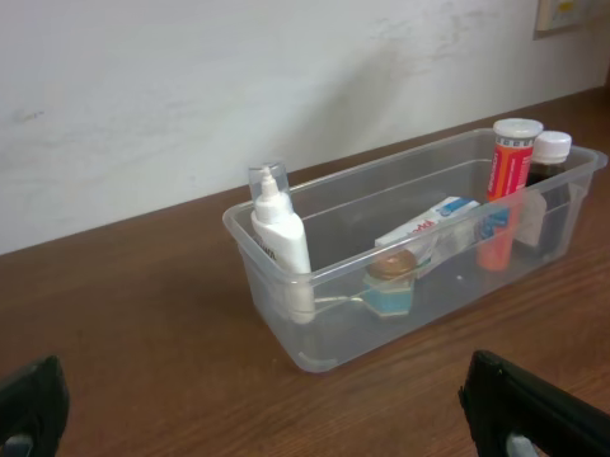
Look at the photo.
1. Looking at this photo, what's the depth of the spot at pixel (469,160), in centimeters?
47.3 cm
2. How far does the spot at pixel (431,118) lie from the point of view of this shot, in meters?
0.782 m
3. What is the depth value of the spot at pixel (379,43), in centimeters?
67.5 cm
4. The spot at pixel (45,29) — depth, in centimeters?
46.5 cm
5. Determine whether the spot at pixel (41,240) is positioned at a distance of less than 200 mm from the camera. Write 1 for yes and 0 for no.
0
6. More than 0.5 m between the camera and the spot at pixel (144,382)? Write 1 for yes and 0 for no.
0
